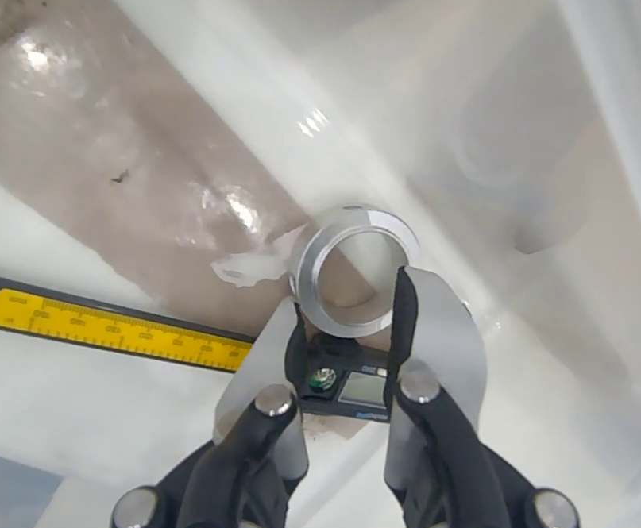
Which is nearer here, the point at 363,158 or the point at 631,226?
the point at 631,226

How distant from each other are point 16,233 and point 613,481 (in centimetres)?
46.8

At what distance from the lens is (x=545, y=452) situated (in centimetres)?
25.1

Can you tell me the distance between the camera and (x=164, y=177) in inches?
4.84

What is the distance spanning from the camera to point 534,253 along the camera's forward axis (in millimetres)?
106

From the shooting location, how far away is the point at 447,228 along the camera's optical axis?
0.154 meters

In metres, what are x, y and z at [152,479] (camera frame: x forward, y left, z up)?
(0.157, 0.073, -0.092)

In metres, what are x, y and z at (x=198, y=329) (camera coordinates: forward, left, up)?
(0.134, 0.042, -0.023)

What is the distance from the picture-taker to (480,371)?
0.087 metres

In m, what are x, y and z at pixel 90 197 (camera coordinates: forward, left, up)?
(0.119, 0.068, 0.020)

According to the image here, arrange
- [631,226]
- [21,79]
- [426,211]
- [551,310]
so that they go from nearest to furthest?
[631,226]
[21,79]
[551,310]
[426,211]

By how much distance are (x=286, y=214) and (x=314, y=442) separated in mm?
111

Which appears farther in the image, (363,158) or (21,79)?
(363,158)

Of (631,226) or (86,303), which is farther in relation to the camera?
(86,303)

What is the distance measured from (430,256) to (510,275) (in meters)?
0.034

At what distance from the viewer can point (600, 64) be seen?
0.154ft

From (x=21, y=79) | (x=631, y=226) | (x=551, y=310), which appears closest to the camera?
(x=631, y=226)

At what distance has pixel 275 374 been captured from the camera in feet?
0.313

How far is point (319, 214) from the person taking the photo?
0.142m

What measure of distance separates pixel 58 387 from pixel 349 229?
11.6 cm

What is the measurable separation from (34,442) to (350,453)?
5.36 inches

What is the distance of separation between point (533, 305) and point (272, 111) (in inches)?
4.68

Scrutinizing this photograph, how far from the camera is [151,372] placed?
142mm
